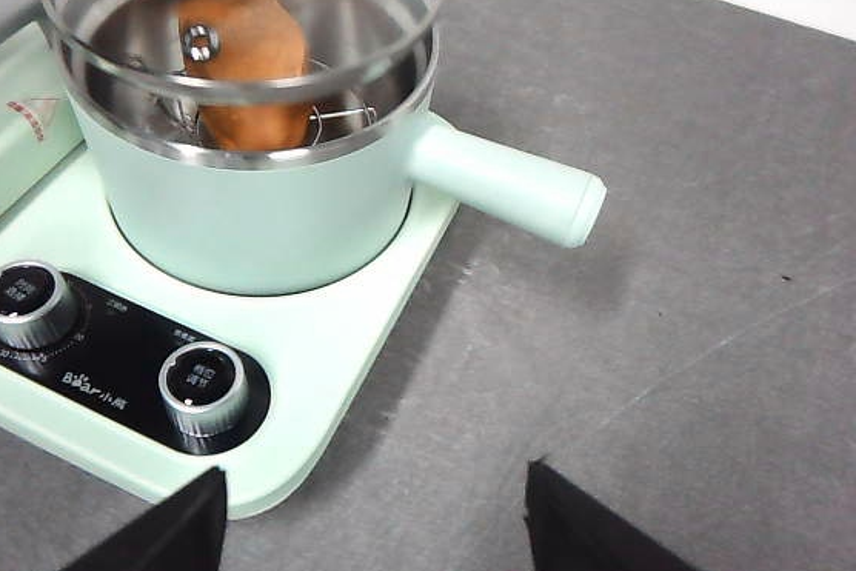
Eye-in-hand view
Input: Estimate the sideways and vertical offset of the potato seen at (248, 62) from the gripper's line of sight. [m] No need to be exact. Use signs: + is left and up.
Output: (+0.05, +0.07)
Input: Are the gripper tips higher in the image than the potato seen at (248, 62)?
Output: no
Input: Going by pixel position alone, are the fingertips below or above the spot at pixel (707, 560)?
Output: above
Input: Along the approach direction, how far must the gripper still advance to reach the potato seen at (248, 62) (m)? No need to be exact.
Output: 0.19
